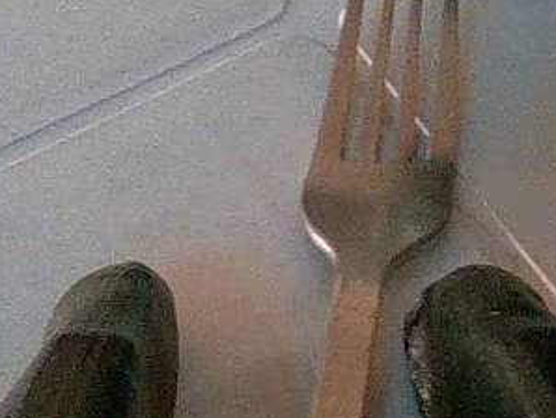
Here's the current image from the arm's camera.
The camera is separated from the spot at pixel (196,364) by ten centimetres.
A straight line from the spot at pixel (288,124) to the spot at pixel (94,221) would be four centimetres long.
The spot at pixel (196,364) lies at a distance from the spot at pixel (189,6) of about eight centimetres.
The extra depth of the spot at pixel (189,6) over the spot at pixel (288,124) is two centimetres.
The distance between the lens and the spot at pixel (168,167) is thirteen centimetres.
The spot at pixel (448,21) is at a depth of fourteen centimetres.
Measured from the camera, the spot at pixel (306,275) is eleven centimetres away.
